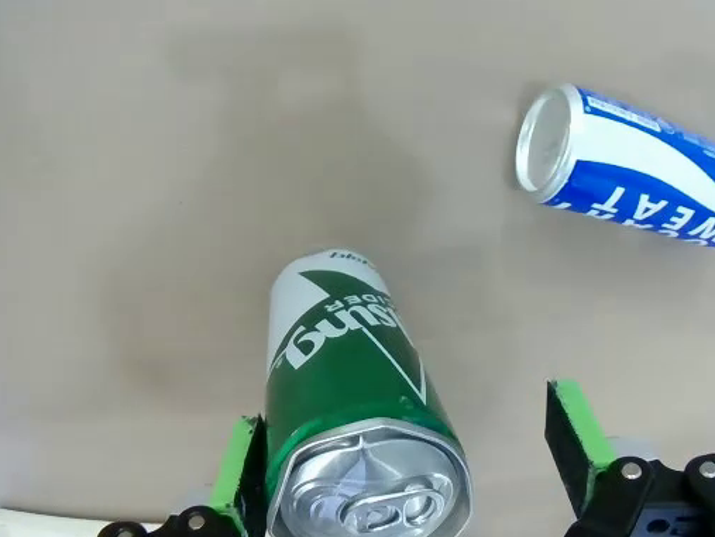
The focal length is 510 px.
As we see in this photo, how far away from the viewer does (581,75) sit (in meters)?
0.22

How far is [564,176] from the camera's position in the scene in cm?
18.1

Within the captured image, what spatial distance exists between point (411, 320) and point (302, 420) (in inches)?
5.45

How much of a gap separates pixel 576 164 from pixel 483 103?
64 millimetres

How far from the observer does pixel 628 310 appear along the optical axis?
261mm

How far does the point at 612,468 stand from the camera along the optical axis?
0.09 metres

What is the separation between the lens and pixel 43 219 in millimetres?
217

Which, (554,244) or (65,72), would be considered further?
(554,244)

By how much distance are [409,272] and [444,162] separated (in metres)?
0.06

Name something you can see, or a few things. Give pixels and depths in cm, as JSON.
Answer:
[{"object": "blue can", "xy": [645, 168], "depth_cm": 17.9}, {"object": "upright green can", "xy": [346, 375], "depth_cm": 12.8}]

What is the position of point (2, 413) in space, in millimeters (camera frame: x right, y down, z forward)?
(-210, 83, 240)

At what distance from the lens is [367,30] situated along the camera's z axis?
21.0 cm

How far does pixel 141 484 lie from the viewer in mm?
260

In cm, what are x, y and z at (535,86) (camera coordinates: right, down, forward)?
(8.3, -8.7, 22.2)

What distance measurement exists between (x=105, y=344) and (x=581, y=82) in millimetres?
271

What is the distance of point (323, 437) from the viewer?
0.363 feet

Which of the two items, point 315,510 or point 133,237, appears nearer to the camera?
point 315,510
